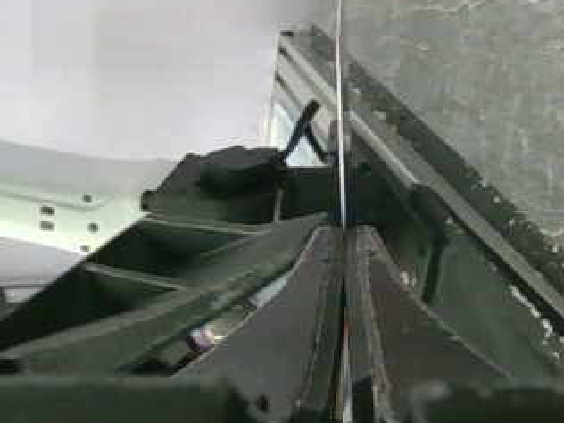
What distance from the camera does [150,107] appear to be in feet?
2.555

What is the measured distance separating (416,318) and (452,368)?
1.7 cm

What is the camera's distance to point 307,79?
691 mm

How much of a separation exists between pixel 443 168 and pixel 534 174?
10.0cm

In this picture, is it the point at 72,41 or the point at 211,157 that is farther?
the point at 72,41

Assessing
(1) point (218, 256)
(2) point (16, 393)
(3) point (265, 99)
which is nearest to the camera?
(2) point (16, 393)

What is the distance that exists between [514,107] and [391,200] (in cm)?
13.7

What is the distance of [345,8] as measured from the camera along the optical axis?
0.597 metres

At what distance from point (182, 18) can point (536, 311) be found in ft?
1.651

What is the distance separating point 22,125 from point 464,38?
48.3 centimetres

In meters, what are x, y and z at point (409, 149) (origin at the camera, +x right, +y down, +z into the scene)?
(0.083, -0.041, 0.491)

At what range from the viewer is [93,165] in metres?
0.488

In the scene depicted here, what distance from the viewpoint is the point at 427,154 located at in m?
0.466

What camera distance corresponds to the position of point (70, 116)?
0.763 m

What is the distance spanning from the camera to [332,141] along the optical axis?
1.947 feet

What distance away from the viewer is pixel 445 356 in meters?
0.083

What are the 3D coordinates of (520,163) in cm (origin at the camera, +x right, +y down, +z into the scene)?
(11.6, -2.3, 36.4)

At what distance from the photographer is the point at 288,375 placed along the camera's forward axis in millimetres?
79

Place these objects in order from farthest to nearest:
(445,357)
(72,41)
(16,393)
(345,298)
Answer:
(72,41) → (345,298) → (445,357) → (16,393)

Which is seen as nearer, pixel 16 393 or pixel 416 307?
pixel 16 393

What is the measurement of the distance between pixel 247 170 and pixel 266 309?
37.4cm

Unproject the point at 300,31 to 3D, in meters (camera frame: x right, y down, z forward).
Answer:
(0.019, -0.179, 0.753)

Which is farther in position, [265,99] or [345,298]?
[265,99]
